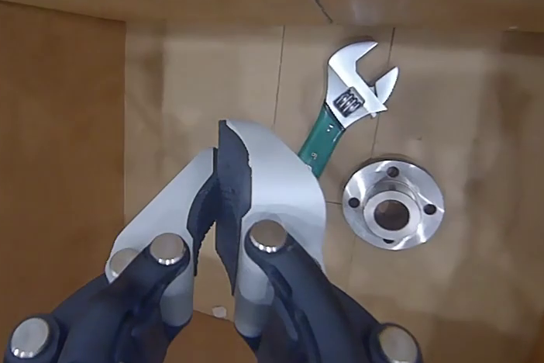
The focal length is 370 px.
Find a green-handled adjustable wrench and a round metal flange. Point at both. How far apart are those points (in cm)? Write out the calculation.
Green-handled adjustable wrench: at (351, 100), depth ≈ 21.8 cm
Round metal flange: at (393, 202), depth ≈ 21.5 cm
Difference in the image plane ≈ 6.5 cm
Depth difference = 21.8 − 21.5 = 0.3 cm
Total distance = √(difference in the image plane² + depth difference²) = √(6.5² + 0.3²) = 6.5 cm
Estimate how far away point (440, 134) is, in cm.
20.9
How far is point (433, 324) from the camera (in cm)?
23.5
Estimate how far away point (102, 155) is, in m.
0.265
